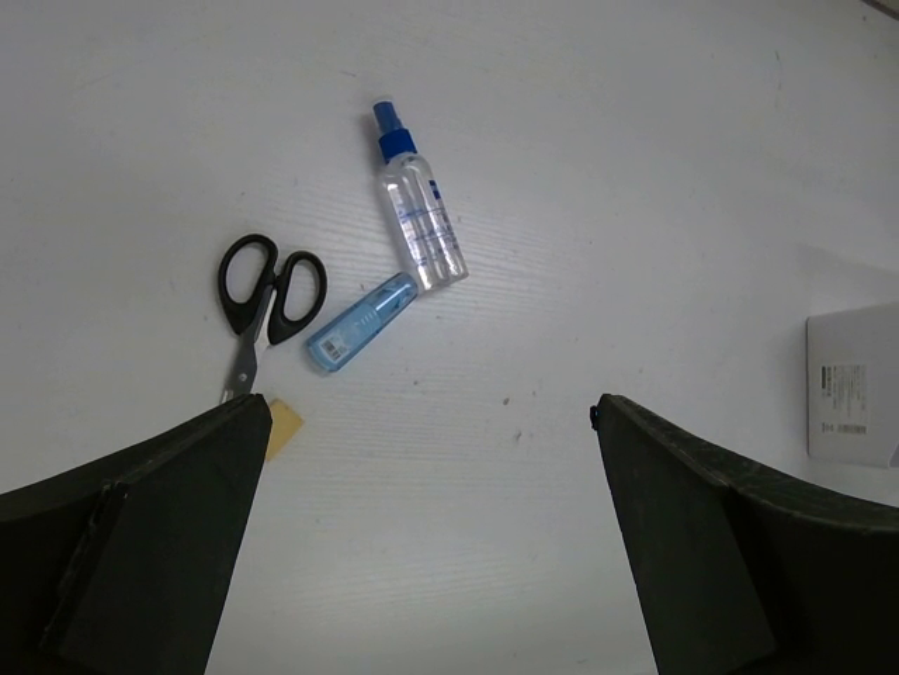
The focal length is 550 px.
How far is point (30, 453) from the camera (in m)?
0.28
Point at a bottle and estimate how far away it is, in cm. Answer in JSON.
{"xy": [413, 203], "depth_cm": 35.9}
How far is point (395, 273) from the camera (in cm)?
37.4
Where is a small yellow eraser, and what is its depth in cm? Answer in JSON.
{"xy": [285, 421], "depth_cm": 32.8}
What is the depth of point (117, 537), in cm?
8.4
